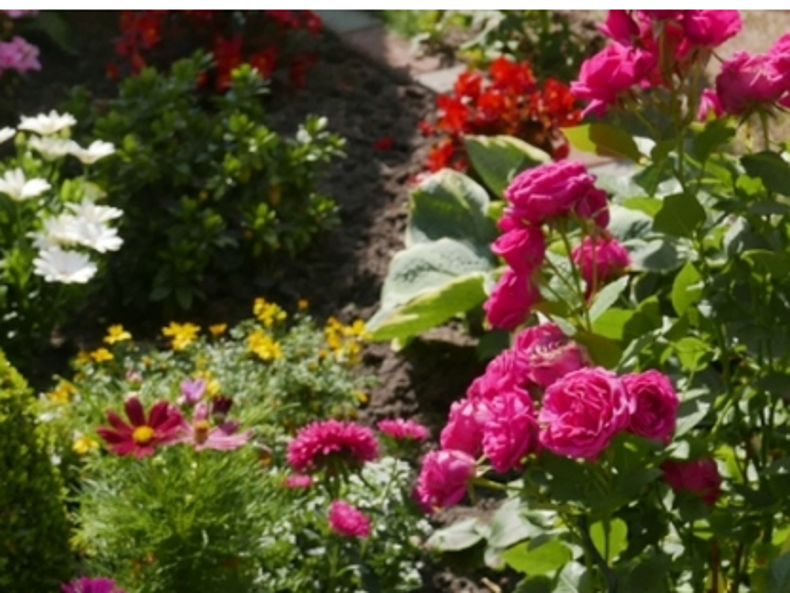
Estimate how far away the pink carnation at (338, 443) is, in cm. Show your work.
Edges: (286, 454), (376, 437)
Real size ≈ 18.4 cm
Size in the image = √((376 − 286)² + (454 − 437)²) = 92 px
Focal length ≈ 1740 px
Distance from the camera = focal length × real size ÷ size in the image = 1740 × 18.4 ÷ 92 = 348.0 cm
